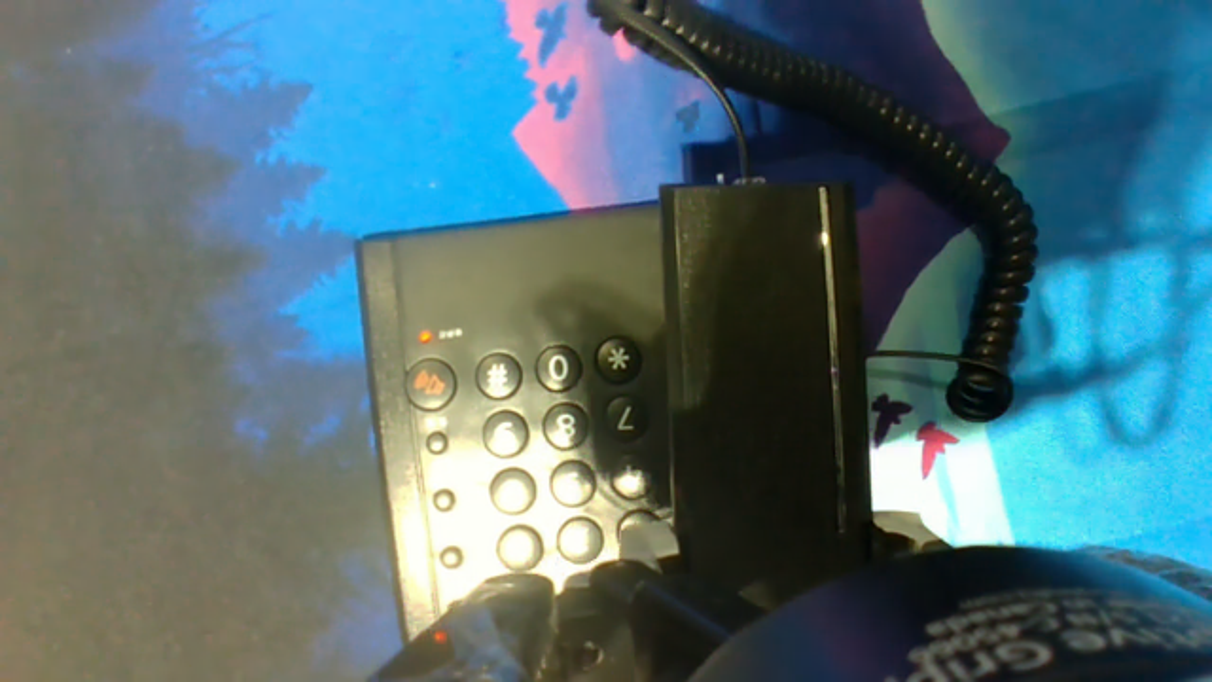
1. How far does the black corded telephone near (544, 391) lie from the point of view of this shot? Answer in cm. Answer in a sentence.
From where the picture was taken, the black corded telephone near (544, 391) is about 25.9 centimetres away.
